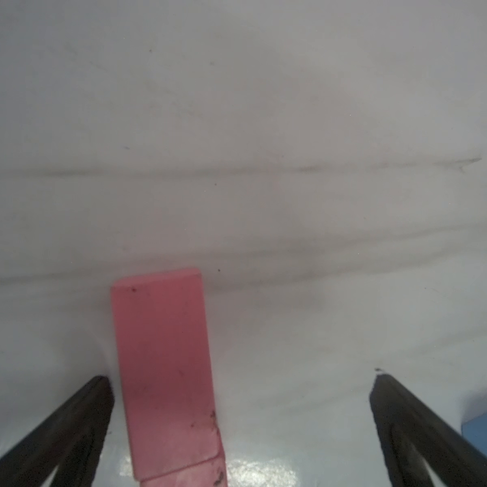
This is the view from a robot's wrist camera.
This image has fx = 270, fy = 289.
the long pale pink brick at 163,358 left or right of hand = left
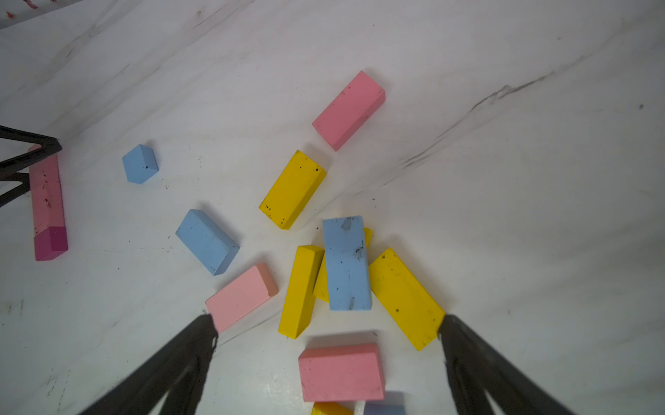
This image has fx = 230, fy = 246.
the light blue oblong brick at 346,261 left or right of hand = right
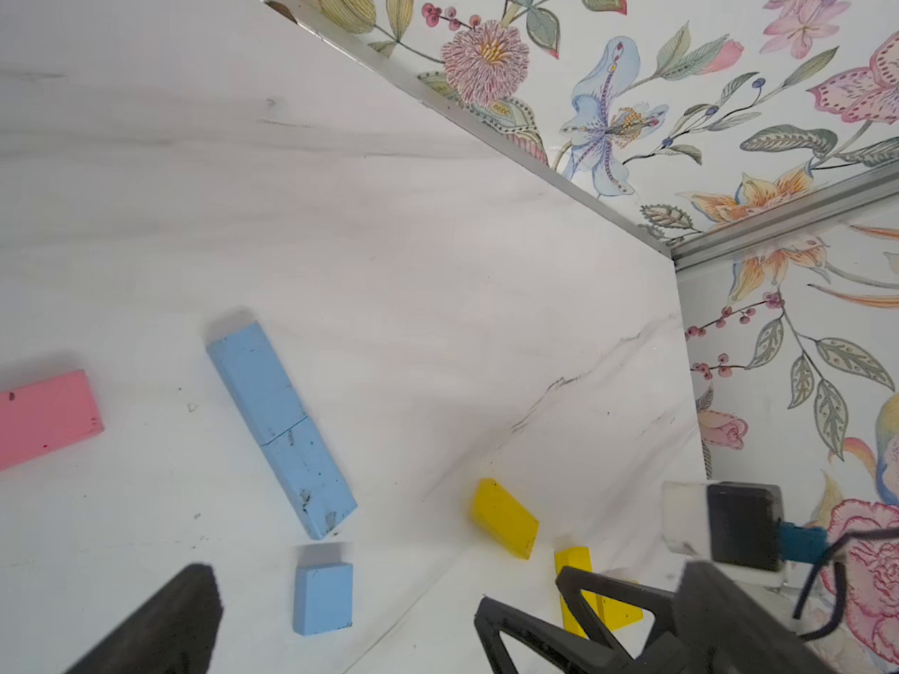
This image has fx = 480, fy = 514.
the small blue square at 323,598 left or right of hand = left
